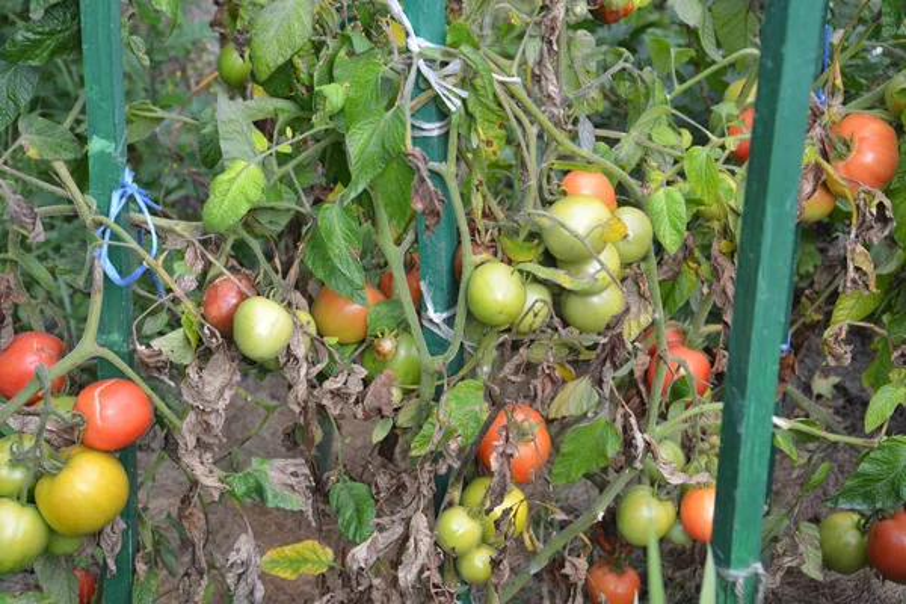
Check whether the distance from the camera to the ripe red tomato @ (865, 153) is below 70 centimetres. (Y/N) N
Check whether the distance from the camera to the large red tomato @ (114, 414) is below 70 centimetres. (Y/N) N
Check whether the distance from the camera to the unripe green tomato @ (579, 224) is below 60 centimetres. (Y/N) N
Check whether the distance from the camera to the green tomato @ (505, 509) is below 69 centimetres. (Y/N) N
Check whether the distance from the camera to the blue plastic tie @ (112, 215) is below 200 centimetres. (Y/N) Y
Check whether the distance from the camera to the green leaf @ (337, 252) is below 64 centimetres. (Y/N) N
